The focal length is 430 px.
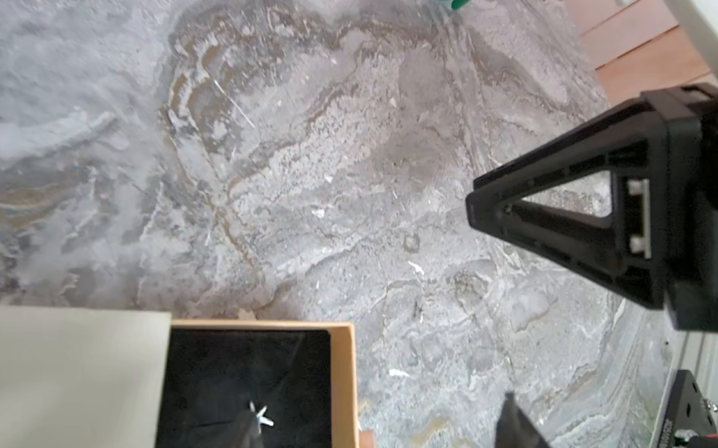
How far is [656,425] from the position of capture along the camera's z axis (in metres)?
0.37

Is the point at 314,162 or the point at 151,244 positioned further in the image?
the point at 314,162

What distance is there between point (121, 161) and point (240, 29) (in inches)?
3.40

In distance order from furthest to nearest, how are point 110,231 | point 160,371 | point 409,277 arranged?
point 409,277, point 110,231, point 160,371

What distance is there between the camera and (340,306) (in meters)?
0.21

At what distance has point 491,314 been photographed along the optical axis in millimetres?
274

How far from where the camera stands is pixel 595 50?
1.770ft

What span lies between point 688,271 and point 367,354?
0.14 meters

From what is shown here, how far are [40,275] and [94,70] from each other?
0.242 ft

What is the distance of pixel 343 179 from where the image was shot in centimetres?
22.7

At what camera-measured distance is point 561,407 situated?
11.67 inches

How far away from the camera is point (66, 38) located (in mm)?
163

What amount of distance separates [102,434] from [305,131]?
0.469 feet

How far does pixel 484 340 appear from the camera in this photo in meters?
0.27

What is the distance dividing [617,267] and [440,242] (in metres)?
0.11

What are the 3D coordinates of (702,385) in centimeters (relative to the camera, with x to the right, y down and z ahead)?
(35.7, 15.5, 44.4)

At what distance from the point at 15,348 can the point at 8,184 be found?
0.06 metres

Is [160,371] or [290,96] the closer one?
[160,371]

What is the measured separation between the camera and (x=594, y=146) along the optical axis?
15.5cm

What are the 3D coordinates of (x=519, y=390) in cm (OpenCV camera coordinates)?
(10.1, 9.6, 27.4)

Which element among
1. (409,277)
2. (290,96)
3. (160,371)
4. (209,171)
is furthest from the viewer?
(409,277)

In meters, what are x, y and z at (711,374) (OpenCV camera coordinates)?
(0.388, 0.153, 0.468)

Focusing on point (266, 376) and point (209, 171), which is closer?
point (266, 376)
